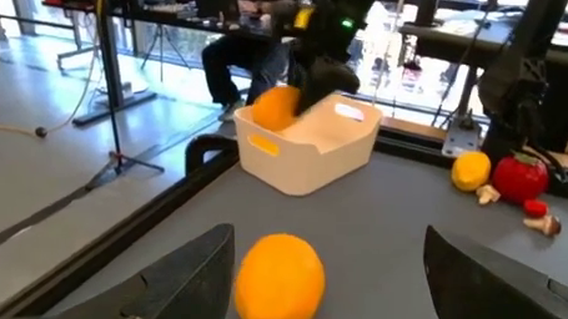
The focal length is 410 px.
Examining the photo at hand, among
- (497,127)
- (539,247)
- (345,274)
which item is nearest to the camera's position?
(345,274)

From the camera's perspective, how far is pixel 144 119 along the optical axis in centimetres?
286.6

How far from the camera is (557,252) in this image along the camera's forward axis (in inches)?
17.98

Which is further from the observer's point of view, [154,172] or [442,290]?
[154,172]

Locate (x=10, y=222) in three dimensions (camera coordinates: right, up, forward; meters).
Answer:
(-1.206, -0.279, 1.790)

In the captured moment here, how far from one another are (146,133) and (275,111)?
2270 millimetres

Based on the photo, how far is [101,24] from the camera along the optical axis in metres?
2.373

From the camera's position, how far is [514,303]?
0.065 m

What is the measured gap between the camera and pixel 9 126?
2617 mm

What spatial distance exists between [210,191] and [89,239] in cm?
142.6

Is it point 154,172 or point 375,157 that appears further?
point 154,172

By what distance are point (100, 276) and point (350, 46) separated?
369 millimetres

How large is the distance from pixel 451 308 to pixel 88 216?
6.607 feet

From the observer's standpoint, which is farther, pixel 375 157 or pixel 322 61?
pixel 375 157

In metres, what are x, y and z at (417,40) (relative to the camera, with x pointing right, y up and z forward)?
(0.317, 0.283, 0.959)

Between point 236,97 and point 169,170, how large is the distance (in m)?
0.836

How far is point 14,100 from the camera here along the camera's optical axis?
3012mm

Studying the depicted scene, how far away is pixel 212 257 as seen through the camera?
0.273 feet

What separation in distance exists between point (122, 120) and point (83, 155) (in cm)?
54.5

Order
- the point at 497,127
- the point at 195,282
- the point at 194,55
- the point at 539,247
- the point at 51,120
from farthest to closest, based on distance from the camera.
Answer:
the point at 194,55 > the point at 51,120 > the point at 497,127 > the point at 539,247 > the point at 195,282

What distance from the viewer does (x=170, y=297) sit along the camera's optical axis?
66 millimetres

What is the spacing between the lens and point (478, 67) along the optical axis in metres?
0.894

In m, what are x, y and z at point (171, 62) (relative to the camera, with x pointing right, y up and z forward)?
(-1.031, 0.886, 3.767)
